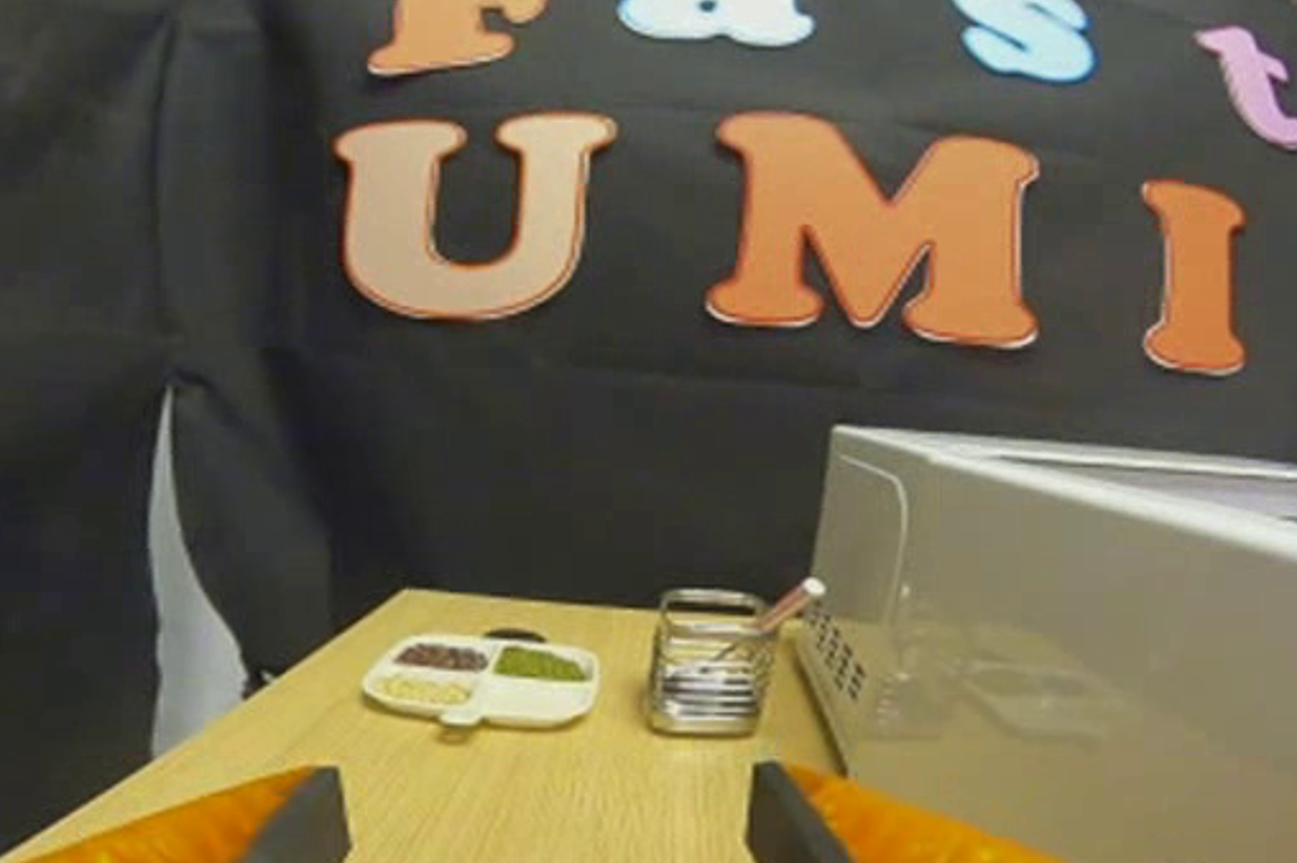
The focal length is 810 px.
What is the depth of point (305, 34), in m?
0.91
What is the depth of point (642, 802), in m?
0.43
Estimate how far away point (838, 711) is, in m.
0.49
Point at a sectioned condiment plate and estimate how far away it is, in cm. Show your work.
Position in the image: (468, 682)
Endpoints: (363, 681), (596, 681)
Span in the image = 596 - 363 = 233 px
True span ≈ 17.2 cm
Distance from the camera = focal length · true span / span in the image = 810 · 17.2 / 233 = 59.8 cm
